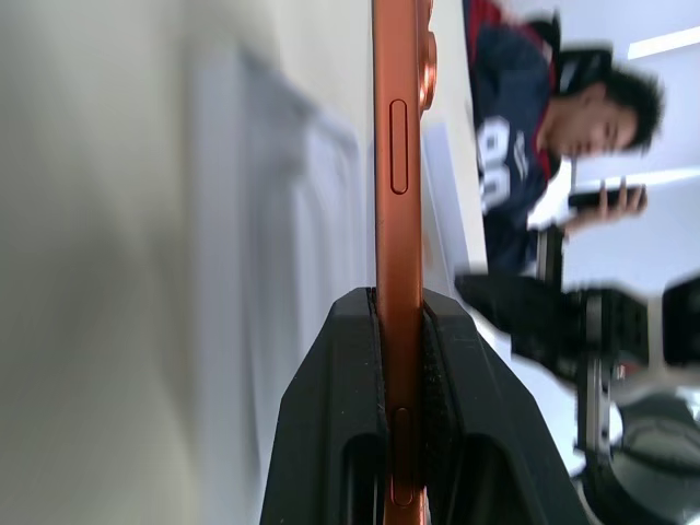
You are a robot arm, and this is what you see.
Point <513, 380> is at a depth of 6.5 cm.
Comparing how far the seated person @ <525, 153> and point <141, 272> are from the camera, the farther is the seated person @ <525, 153>.
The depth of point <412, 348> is 7.8 cm.
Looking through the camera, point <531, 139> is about 93.8 cm away.
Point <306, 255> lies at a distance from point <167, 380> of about 9.7 cm.
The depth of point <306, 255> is 21.4 cm.
